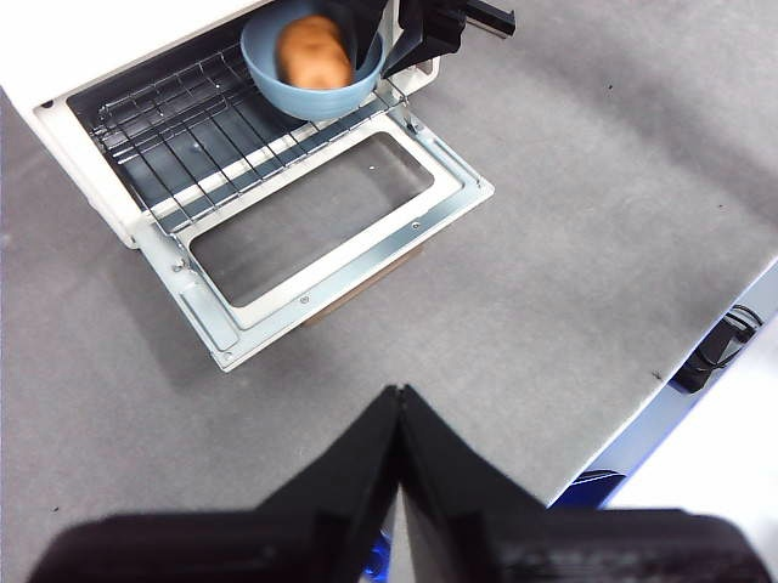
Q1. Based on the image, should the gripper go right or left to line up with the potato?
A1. Left

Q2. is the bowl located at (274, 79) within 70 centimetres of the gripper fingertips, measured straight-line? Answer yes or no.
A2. Yes

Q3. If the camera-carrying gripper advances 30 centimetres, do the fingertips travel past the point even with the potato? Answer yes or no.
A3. No

